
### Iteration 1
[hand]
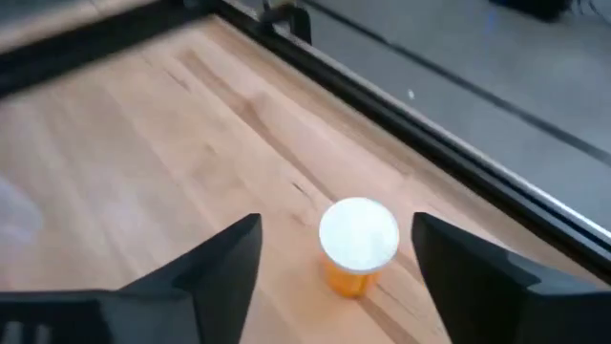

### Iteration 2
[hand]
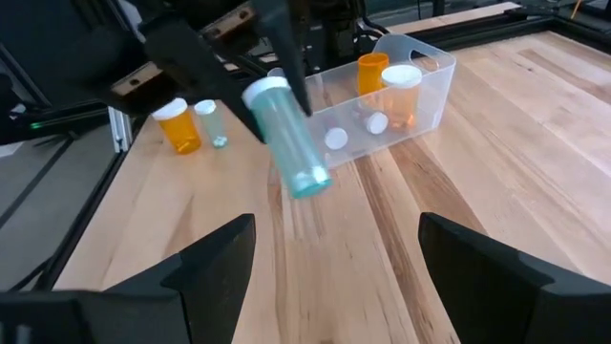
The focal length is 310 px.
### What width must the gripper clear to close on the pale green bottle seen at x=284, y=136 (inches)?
0.9 in

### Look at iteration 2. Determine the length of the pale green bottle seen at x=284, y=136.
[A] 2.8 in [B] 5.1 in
[A]

